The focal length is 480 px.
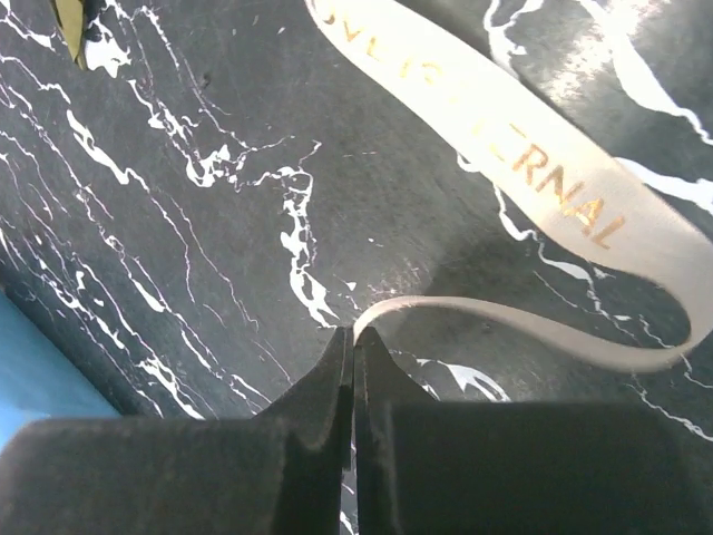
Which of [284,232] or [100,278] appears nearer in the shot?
[284,232]

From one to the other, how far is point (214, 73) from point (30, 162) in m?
0.184

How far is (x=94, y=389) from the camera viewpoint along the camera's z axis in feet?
1.210

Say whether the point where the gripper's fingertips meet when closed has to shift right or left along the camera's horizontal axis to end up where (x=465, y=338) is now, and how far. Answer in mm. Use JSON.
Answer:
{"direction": "right", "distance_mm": 43}

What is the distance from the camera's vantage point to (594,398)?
5.69 inches

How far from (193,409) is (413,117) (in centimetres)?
23.2

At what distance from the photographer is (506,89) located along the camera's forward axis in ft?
0.412

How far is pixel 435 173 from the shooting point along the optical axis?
0.484 feet

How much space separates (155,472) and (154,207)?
9.04 inches

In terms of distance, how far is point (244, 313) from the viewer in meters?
0.230

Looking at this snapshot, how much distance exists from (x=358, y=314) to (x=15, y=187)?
10.87 inches

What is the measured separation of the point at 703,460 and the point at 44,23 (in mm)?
320

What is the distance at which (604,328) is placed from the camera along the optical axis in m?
0.135

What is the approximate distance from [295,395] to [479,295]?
0.083 meters

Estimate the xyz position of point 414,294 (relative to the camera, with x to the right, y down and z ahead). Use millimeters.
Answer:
(20, 10, 169)

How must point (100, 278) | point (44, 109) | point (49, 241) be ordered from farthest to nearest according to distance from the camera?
point (49, 241) > point (100, 278) > point (44, 109)

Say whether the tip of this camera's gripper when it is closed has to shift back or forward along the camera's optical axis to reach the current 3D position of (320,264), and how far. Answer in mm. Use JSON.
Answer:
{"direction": "forward", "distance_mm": 40}

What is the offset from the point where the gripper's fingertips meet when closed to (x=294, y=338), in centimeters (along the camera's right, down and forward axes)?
(-2.2, 1.2, 6.6)

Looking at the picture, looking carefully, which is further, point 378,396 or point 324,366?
point 324,366

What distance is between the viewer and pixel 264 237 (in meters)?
0.202

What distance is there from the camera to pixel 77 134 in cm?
25.4

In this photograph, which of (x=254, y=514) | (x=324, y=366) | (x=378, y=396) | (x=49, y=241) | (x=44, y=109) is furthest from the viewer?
(x=49, y=241)

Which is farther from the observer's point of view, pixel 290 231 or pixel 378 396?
pixel 290 231

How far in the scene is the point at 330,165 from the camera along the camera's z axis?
0.169 m

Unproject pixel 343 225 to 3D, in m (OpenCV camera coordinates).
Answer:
(-0.005, -0.015, 0.175)

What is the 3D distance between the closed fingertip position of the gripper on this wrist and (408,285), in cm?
3.3

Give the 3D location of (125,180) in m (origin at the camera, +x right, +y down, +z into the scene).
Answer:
(-0.117, -0.044, 0.245)
